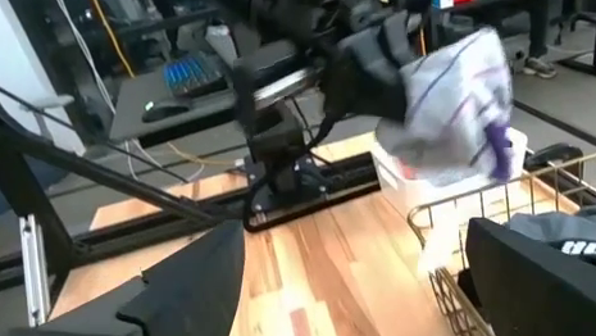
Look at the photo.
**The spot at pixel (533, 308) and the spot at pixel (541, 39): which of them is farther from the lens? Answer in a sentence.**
Between the spot at pixel (533, 308) and the spot at pixel (541, 39), the object deeper in the scene is the spot at pixel (541, 39).

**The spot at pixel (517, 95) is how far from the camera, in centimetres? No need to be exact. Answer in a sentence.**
In camera coordinates, the spot at pixel (517, 95) has a depth of 289 cm.

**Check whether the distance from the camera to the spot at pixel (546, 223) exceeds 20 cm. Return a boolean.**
True

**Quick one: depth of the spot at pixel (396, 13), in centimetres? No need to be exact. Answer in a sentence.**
The spot at pixel (396, 13) is at a depth of 27 cm.

